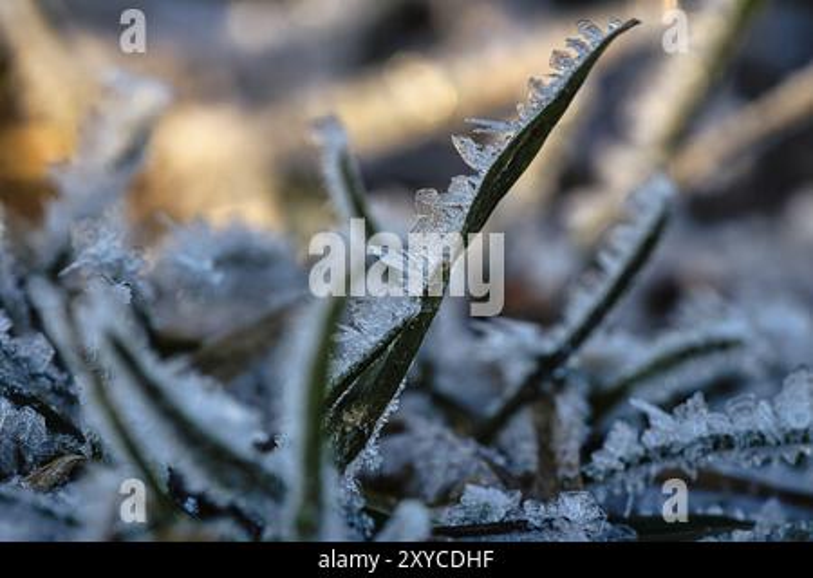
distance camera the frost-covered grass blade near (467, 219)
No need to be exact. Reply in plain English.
I'd estimate 7 inches.
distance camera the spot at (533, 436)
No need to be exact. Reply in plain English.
I'd estimate 8 inches.
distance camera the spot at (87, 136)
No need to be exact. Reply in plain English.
I'd estimate 9 inches.
